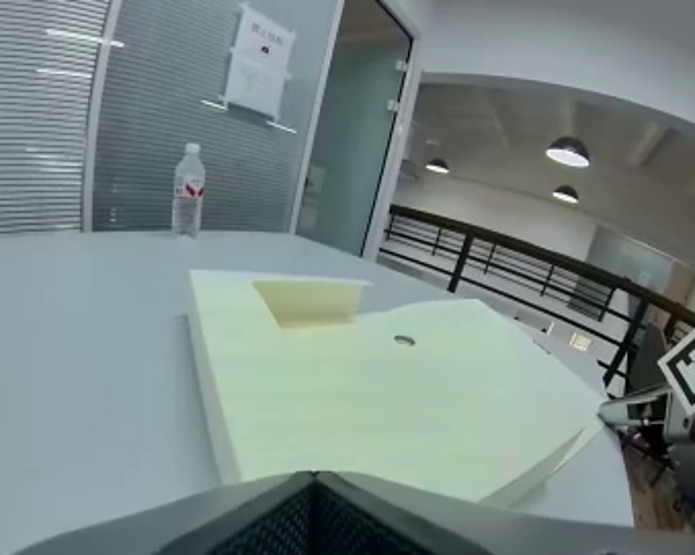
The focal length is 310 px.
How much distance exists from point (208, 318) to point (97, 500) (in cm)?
14.1

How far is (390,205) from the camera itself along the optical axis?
258.0 cm

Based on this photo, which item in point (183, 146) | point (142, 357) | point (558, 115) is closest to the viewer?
point (142, 357)

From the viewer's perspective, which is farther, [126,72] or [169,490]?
[126,72]

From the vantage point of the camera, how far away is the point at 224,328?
20.6cm

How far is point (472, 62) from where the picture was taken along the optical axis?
2.108 meters

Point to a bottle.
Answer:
[191,185]

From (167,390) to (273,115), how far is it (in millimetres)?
1560

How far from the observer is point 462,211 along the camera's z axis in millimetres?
5176

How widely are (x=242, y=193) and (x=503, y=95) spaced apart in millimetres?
3898

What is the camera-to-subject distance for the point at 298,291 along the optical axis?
35.9 cm

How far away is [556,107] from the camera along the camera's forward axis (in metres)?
3.401

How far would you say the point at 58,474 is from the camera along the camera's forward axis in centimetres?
10.4

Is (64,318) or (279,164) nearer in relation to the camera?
(64,318)

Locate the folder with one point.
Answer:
[382, 394]

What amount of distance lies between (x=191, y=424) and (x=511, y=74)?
2.705 m

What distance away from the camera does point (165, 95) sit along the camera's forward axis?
1.016m

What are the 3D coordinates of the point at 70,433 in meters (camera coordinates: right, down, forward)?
(-0.172, 0.093, 0.132)

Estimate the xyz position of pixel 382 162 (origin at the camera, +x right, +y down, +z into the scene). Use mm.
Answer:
(284, -921, 2459)
